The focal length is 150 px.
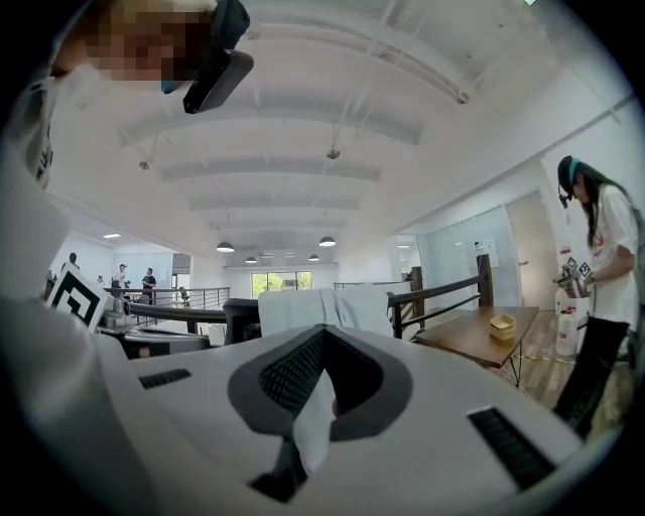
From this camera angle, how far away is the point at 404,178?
2.96 meters

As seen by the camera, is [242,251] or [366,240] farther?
[242,251]

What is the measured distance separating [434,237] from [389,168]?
2668 millimetres

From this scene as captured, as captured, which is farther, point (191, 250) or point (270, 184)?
point (191, 250)

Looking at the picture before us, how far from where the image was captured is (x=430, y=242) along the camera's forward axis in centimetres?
442.2

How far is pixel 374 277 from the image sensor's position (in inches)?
198.99

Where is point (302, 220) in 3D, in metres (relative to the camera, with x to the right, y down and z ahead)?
(-0.798, -1.255, 5.699)

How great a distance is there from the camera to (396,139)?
2285mm

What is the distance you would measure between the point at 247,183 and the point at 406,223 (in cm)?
409.0

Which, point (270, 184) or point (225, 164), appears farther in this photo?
point (270, 184)

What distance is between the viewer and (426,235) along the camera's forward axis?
179.78 inches

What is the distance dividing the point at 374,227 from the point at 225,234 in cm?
577.7

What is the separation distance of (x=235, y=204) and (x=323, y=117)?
361.6 centimetres

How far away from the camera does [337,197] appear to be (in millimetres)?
4665

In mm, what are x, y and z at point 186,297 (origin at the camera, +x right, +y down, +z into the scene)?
(-5569, 1828, 4827)

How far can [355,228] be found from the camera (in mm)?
5623

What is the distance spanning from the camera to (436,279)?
4305 mm

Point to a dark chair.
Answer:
[240,321]
